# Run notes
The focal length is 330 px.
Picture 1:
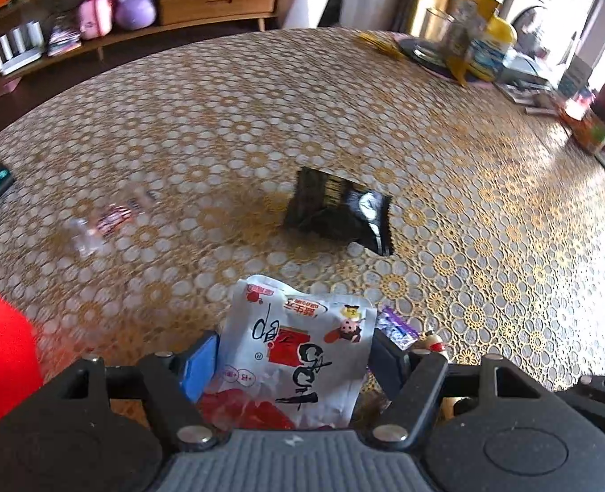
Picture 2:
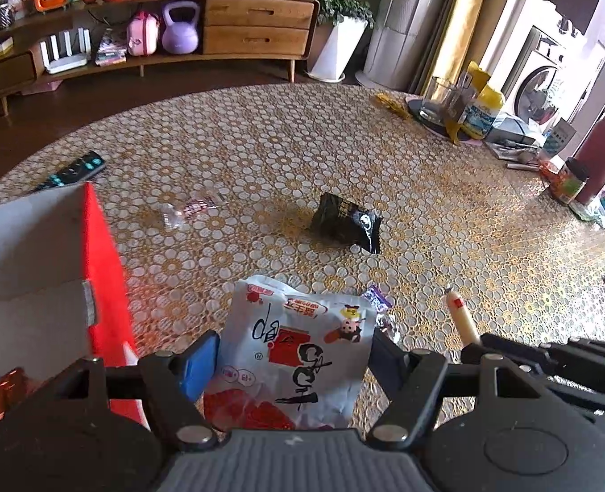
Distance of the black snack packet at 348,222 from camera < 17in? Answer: Yes
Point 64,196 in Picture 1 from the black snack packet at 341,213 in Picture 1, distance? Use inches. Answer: Approximately 8.7in
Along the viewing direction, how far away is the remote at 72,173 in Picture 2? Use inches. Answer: Approximately 12.5in
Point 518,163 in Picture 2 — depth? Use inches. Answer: Approximately 22.7in
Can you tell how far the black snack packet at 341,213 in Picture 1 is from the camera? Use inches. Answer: Approximately 8.2in
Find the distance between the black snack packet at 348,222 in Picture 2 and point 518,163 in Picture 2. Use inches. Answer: Approximately 19.6in
